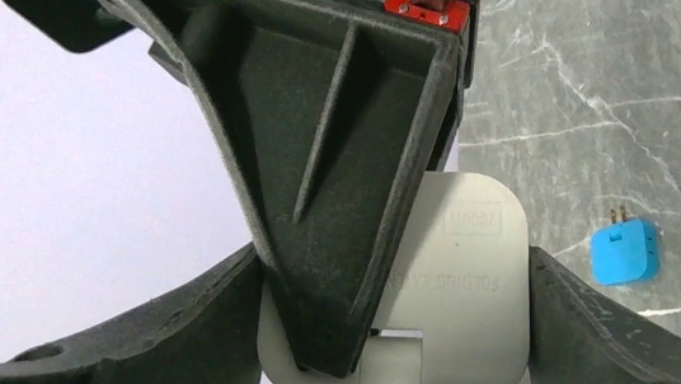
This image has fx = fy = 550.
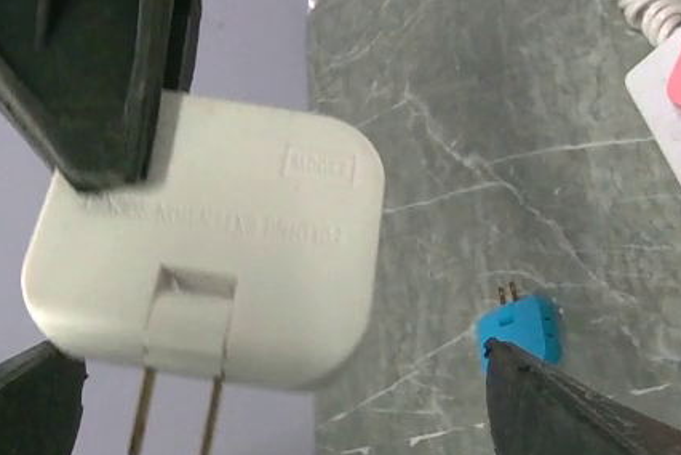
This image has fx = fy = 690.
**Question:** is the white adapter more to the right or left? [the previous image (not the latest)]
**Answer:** Right.

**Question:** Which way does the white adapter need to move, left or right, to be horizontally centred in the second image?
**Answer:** Right.

